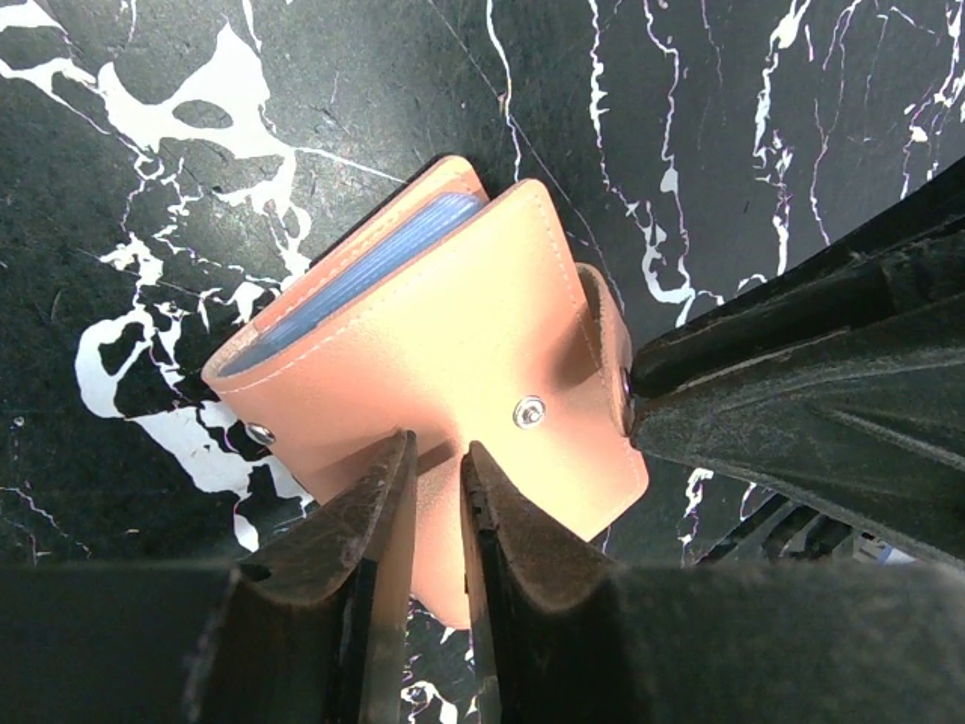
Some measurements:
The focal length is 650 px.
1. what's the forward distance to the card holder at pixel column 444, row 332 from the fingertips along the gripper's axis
0.5 inches
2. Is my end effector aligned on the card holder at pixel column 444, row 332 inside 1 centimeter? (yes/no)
no
